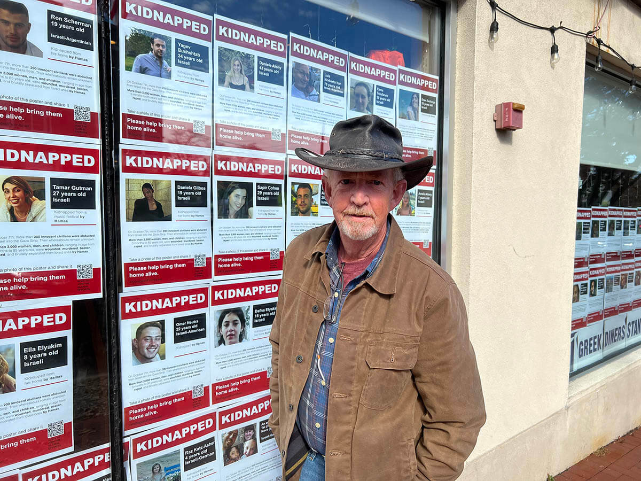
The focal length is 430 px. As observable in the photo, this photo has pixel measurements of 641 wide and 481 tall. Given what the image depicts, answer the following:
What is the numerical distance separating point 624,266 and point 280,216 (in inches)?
170

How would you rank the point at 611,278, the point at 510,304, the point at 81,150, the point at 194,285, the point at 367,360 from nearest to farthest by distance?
the point at 367,360 → the point at 81,150 → the point at 194,285 → the point at 510,304 → the point at 611,278

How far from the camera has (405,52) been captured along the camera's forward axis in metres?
2.86

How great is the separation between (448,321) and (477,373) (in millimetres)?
272

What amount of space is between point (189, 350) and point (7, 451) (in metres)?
0.77

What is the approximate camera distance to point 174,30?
1.99m

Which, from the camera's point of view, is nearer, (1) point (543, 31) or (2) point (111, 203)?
(2) point (111, 203)

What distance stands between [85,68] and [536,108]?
283 cm

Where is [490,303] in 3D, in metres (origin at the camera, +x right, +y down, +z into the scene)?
(1.15, 0.43, 2.92)

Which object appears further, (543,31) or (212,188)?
(543,31)

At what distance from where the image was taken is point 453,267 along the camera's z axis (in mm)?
2881

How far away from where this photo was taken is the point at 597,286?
14.3 feet

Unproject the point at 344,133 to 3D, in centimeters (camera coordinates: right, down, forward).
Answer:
(9, -40, 160)

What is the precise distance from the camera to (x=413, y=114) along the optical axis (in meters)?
2.88

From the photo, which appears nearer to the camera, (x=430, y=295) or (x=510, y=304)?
(x=430, y=295)

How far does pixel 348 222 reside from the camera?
1.55 meters

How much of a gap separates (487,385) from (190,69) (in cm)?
267

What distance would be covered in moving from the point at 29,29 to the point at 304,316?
150cm

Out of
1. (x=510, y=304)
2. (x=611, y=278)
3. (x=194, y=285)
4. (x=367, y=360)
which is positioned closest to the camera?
(x=367, y=360)

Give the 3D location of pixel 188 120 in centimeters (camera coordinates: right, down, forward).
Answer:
(-63, -57, 205)

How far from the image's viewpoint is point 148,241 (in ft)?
6.41

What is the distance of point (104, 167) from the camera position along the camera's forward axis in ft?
6.00

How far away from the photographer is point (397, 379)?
1480 millimetres
